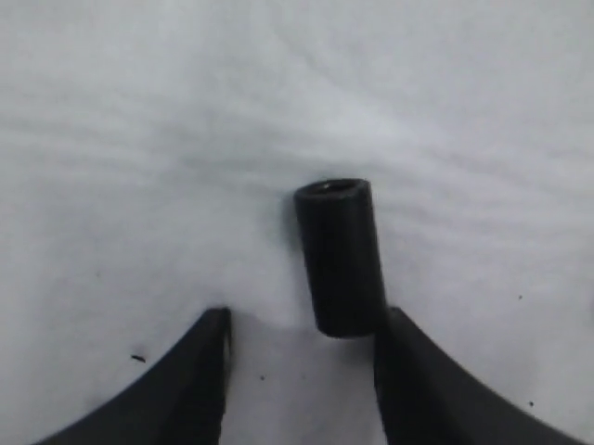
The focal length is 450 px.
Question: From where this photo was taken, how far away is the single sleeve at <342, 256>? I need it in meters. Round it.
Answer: 0.10 meters

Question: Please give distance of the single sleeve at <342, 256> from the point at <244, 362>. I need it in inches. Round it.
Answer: 2 inches

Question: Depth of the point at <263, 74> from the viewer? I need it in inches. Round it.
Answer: 4 inches

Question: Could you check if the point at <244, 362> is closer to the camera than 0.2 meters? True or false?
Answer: true

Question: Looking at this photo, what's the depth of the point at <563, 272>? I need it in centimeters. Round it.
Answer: 13 centimeters

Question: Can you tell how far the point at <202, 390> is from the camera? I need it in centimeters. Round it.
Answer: 9 centimeters

